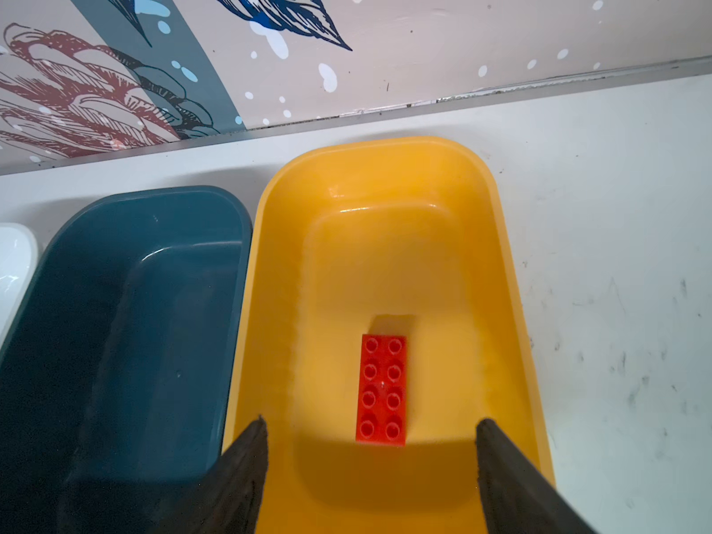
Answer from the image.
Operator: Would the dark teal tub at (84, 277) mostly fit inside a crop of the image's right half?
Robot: No.
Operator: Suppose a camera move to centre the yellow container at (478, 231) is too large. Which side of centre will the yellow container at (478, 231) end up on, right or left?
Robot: Left.
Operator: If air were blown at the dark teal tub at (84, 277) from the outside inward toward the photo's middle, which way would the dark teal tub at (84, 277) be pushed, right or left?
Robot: Right.
